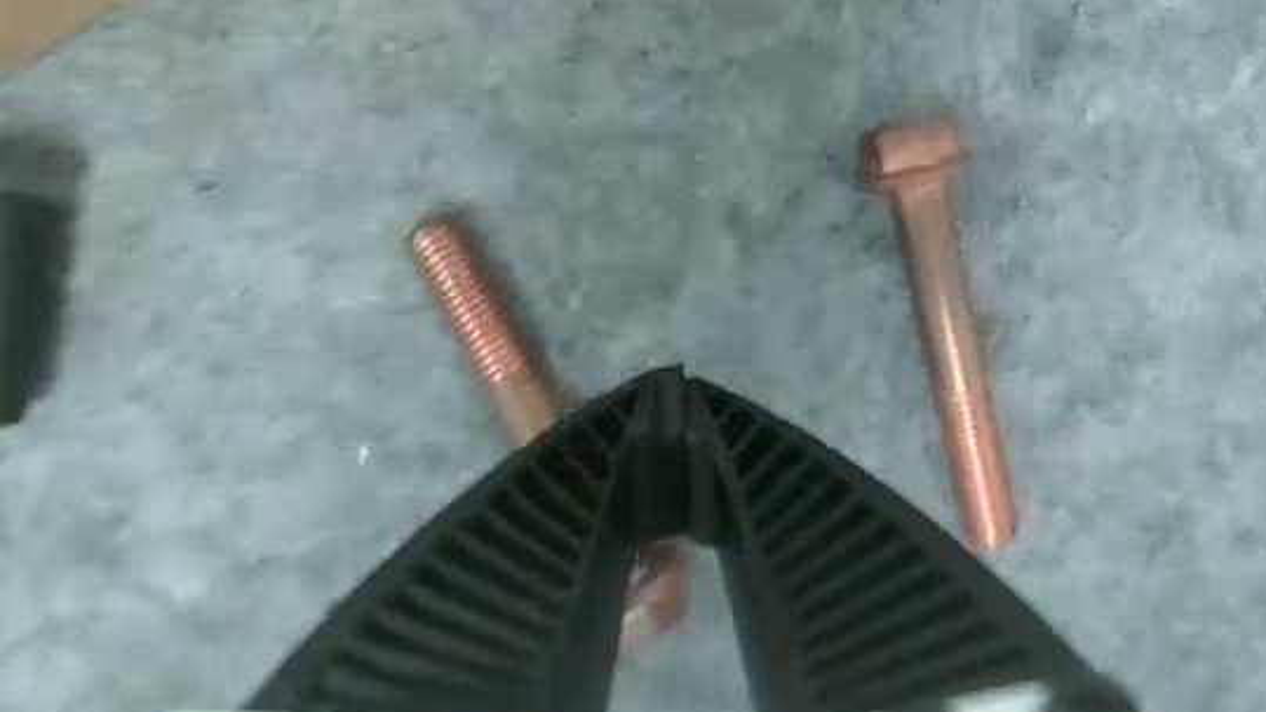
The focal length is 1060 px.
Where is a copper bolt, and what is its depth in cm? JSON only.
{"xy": [910, 160], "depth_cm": 17.4}
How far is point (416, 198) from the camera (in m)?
0.177
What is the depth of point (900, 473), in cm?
19.0
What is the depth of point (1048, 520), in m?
0.194
